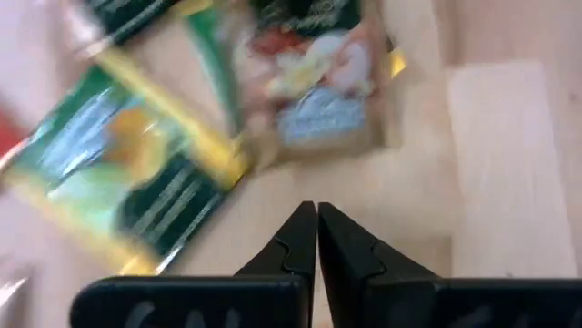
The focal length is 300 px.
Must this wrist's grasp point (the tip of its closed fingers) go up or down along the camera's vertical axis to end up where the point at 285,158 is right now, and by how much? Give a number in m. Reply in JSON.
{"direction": "up", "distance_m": 0.022}

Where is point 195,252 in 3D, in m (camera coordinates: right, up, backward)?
(-0.040, -0.035, -0.120)

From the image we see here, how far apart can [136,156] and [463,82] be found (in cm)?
14.3

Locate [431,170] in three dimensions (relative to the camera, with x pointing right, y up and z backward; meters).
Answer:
(0.059, -0.002, -0.125)

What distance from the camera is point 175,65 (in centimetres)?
12.5

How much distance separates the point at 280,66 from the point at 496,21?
0.099 meters

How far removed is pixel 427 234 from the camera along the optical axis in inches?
4.86

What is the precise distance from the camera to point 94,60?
0.124 metres

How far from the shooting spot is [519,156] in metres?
0.126

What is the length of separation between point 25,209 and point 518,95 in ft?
0.710

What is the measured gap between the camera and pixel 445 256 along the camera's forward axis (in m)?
0.123

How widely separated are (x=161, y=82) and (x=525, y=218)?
6.52 inches

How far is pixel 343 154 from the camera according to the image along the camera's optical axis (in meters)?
0.124

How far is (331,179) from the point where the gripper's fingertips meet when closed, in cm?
2.1

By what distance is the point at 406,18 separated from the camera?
12.9 cm

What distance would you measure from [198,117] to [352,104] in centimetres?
6.4

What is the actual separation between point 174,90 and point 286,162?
0.057m

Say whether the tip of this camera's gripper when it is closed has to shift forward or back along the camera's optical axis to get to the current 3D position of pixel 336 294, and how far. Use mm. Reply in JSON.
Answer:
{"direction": "back", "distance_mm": 31}

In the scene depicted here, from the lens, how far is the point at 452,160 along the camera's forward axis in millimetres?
126

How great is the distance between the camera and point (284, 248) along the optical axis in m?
0.069

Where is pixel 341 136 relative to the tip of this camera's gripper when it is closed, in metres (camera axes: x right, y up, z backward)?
(0.010, 0.032, -0.012)

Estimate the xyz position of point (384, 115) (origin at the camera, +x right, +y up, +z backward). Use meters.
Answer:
(0.039, 0.022, -0.125)
